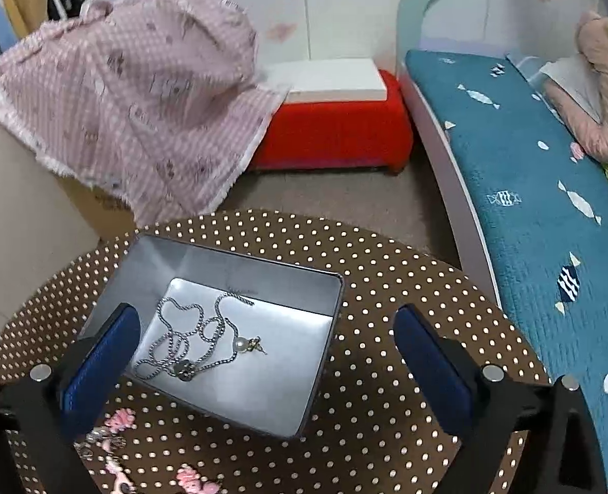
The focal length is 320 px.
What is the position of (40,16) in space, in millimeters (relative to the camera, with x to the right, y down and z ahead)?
(-841, -741, 547)

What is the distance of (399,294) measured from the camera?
240mm

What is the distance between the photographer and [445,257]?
1063mm

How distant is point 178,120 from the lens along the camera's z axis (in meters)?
0.810

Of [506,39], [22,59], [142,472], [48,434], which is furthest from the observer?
[506,39]

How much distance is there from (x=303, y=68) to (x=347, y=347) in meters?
1.213

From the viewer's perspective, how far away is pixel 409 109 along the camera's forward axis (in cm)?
111.8

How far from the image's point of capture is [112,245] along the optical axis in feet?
0.931

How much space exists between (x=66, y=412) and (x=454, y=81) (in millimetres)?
1257

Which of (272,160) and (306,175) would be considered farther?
(306,175)

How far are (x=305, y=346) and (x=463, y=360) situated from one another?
0.152 meters

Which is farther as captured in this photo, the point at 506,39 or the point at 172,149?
the point at 506,39

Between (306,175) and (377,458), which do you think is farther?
(306,175)

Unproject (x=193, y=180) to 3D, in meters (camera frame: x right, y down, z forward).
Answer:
(-0.308, -0.184, 0.840)

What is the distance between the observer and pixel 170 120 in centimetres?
77.6

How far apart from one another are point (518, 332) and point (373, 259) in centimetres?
14.2

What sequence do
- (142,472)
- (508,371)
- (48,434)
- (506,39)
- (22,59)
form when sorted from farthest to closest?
(506,39)
(22,59)
(508,371)
(142,472)
(48,434)

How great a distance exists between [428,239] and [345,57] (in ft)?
2.713

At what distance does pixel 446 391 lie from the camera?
0.076 metres

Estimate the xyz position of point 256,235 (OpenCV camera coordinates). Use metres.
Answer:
(-0.042, -0.010, 0.281)

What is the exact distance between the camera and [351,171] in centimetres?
131.8

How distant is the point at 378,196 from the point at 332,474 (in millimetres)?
1155

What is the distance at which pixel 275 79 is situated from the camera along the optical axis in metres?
1.096
